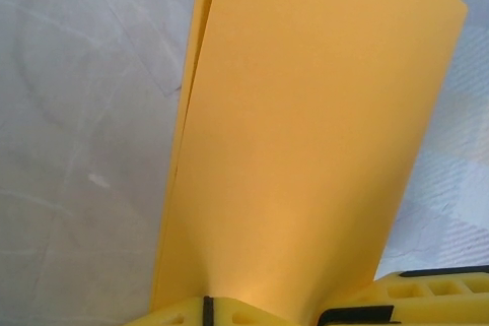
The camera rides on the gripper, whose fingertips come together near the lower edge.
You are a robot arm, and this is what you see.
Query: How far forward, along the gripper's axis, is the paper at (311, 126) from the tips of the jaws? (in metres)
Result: 0.022
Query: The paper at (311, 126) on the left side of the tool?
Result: no
